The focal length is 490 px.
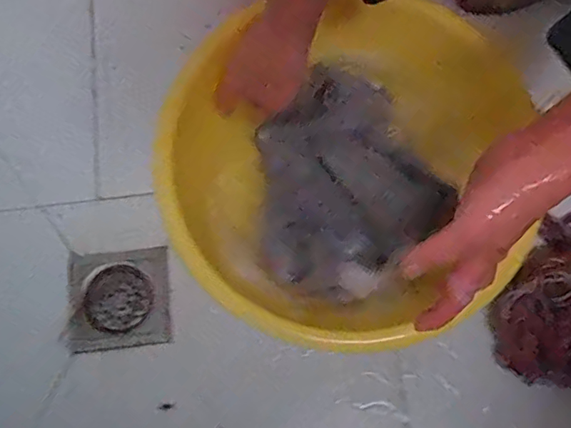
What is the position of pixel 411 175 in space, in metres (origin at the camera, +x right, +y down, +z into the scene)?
(0.118, -0.036, 0.457)

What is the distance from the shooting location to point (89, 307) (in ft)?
1.696

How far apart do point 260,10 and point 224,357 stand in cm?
34.6

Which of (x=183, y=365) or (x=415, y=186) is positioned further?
(x=183, y=365)

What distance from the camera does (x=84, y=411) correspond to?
1.620ft

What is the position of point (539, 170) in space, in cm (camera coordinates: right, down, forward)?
(14.8, -2.6, 28.6)

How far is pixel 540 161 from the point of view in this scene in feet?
0.940

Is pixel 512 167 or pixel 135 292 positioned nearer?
pixel 512 167

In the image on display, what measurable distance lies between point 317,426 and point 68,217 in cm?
34.1

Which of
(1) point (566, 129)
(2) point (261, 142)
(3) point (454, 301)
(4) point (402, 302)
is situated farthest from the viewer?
(2) point (261, 142)

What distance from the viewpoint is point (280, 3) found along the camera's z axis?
18.01 inches

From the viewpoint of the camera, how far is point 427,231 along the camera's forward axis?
0.441 m

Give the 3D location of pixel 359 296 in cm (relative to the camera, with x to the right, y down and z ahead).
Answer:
(6.6, 7.4, 44.0)

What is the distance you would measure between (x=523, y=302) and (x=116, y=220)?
0.419 m

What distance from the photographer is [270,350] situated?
51.0 centimetres

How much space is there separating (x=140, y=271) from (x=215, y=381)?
0.463ft

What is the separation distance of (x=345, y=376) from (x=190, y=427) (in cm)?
16.2

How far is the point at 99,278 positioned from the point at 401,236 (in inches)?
12.50

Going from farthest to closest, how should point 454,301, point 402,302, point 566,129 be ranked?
point 402,302
point 454,301
point 566,129

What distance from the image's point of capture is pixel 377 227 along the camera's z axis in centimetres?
45.6

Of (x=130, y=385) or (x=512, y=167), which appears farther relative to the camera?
(x=130, y=385)

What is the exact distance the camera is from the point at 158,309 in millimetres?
521

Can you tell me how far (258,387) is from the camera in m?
0.500
